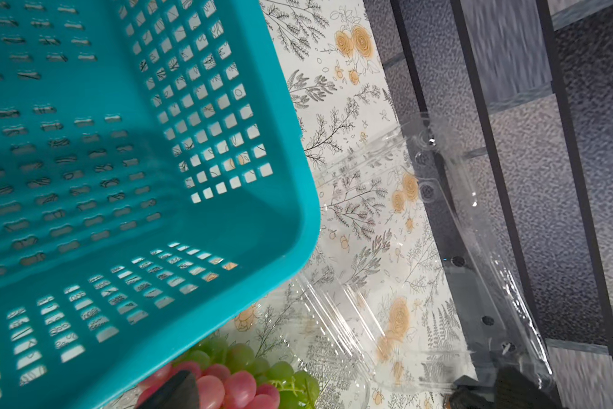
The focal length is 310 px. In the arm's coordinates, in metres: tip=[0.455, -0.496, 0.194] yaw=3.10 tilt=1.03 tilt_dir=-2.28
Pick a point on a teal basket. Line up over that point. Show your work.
Teal basket: pixel (108, 191)
Going straight down, the gripper lands at: (168, 338)
Error right in the picture: about -0.048 m
Error up in the picture: about 0.084 m
Picture right, in the arm's axes = (cos(yaw), sin(yaw)) = (cos(3.10), sin(3.10)) = (-0.999, 0.042)
Picture up, in the arm's axes = (-sin(yaw), cos(yaw)) = (-0.042, -0.999)
Move = error right * picture right + error up * picture up = -0.048 * (-0.999, 0.042) + 0.084 * (-0.042, -0.999) = (0.044, -0.086) m
Goal = tip + move = (0.455, -0.496) + (0.044, -0.086) = (0.499, -0.582) m
Length of the move = sqrt(0.044^2 + (-0.086)^2) = 0.097 m
Lined up before the move (within 0.02 m)? 0.097 >= 0.02, so no
